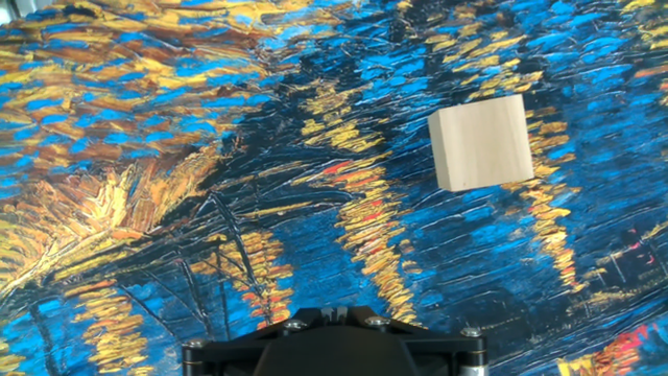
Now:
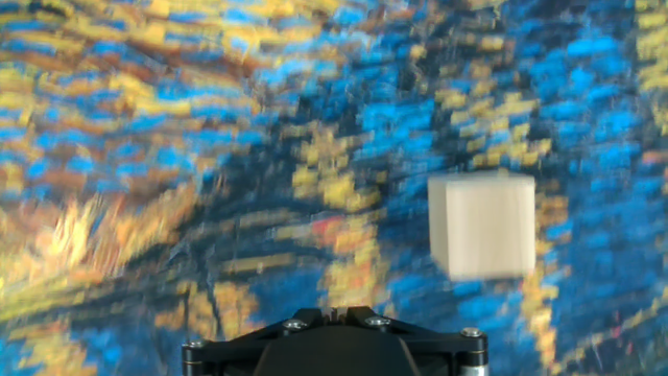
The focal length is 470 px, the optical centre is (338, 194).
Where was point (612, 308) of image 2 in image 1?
[627, 223]
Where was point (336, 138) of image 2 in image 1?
[338, 92]
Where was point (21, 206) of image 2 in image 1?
[67, 180]
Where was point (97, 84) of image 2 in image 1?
[124, 68]
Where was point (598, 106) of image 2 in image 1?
[583, 34]
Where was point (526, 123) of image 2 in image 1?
[515, 58]
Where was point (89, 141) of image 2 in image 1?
[120, 118]
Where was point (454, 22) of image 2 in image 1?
out of view
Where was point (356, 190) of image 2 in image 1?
[361, 137]
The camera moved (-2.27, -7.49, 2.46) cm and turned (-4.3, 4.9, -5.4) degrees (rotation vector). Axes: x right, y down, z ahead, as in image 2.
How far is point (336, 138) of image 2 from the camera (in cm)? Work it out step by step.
In image 1: (338, 92)
Lens distortion: small
With the camera's turn undone = (338, 92) rotated by (4.3, -4.9, 5.4) degrees = (309, 53)
Disparity in y = 53 − 138 = -85 px
Pixels from centre = 53 − 194 = -141 px
Depth = (focal length × move down − pixels from centre × move ahead) / disparity = (470 × (-7.49) − (-141) × 2.46) / (-85) = (-3520.3 − (-346.86)) / (-85) = -3173.44 / (-85) = 37.3 cm
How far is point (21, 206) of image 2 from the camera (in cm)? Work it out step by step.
In image 1: (67, 180)
Lens distortion: small
With the camera's turn undone = (67, 180) rotated by (4.3, -4.9, 5.4) degrees = (13, 114)
Disparity in y = 114 − 206 = -92 px
Pixels from centre = 114 − 194 = -80 px
Depth = (focal length × move down − pixels from centre × move ahead) / disparity = (470 × (-7.49) − (-80) × 2.46) / (-92) = (-3520.3 − (-196.8)) / (-92) = -3323.5 / (-92) = 36.1 cm
